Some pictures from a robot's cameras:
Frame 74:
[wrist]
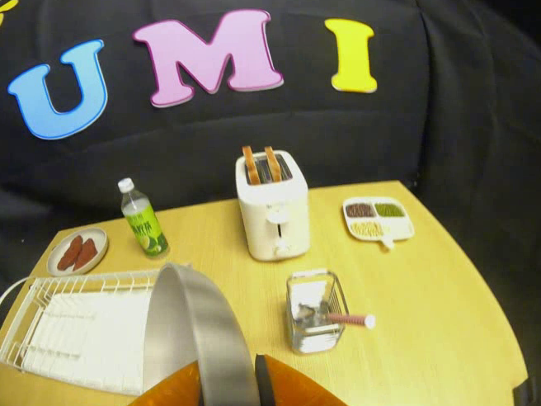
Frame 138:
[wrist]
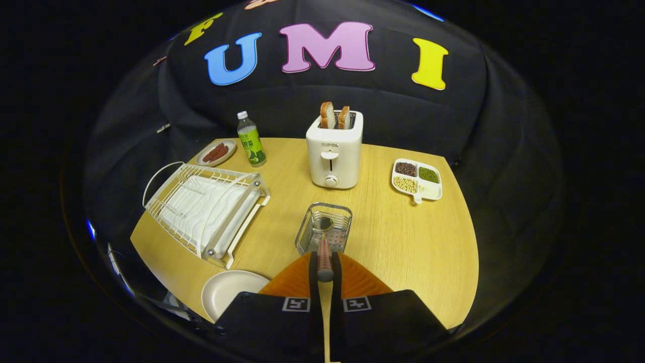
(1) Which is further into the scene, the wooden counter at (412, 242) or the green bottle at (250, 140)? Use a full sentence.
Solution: Of the wooden counter at (412, 242) and the green bottle at (250, 140), the one sitting further away is the green bottle.
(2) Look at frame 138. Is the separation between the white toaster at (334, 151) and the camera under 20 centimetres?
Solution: Nope.
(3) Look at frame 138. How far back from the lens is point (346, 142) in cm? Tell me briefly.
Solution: Along the camera's viewing axis, point (346, 142) is 32.4 centimetres out.
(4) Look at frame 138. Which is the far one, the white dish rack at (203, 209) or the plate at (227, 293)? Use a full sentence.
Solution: Between the white dish rack at (203, 209) and the plate at (227, 293), the more distant from the lens is the white dish rack.
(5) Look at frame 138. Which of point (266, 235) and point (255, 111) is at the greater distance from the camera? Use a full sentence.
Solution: Of point (266, 235) and point (255, 111), the one farther from the camera is point (255, 111).
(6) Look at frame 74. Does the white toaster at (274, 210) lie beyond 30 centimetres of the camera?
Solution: Yep.
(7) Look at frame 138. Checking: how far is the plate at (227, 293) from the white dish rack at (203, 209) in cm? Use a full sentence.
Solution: The plate at (227, 293) and the white dish rack at (203, 209) are 28.6 centimetres apart.
